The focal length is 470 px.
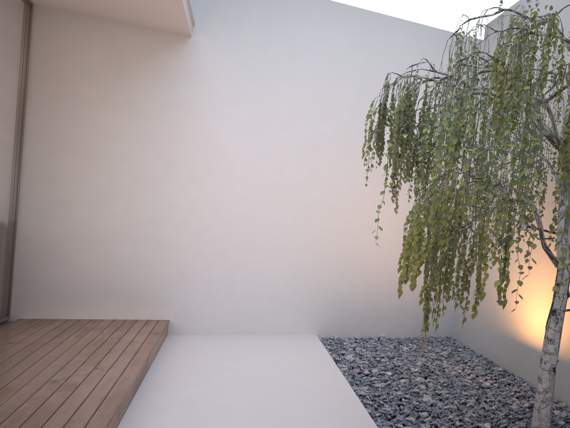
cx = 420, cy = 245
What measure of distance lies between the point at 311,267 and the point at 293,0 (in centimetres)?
248

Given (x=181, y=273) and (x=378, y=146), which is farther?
(x=181, y=273)

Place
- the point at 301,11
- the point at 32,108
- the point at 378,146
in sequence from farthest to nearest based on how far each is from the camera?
1. the point at 301,11
2. the point at 32,108
3. the point at 378,146

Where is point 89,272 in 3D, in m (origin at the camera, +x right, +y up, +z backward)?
(-2.72, -0.22, -3.89)

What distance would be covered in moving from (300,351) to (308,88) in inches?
95.3

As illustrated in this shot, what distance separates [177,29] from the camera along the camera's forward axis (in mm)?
3889

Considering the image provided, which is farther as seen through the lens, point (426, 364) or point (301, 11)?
point (301, 11)

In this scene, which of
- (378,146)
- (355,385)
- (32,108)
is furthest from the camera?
(32,108)

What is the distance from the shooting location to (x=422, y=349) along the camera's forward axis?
2117 mm

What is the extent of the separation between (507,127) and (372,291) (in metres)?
2.66

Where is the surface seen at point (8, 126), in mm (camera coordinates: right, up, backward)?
(-3011, 870, -3428)

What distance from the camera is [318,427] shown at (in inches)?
101

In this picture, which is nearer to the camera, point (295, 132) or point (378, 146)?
point (378, 146)

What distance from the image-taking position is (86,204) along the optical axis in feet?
12.6

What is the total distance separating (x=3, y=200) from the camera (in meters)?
3.46

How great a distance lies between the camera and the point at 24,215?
3.70 m

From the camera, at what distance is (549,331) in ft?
8.96

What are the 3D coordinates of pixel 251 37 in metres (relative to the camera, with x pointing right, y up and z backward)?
(-1.52, 1.87, -4.20)

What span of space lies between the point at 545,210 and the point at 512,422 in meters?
1.68

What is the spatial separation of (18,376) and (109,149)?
2.04 meters

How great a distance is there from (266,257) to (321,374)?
4.74 feet

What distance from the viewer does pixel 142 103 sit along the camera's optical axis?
155 inches

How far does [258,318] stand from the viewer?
4408mm
